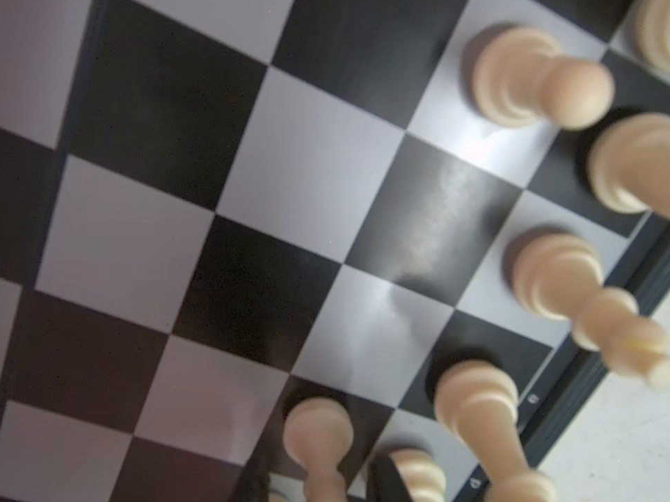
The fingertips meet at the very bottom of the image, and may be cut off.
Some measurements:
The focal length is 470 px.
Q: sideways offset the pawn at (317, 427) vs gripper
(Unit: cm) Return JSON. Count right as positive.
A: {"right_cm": 0.2}
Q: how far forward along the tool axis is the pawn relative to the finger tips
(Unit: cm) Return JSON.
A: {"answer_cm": 1.1}
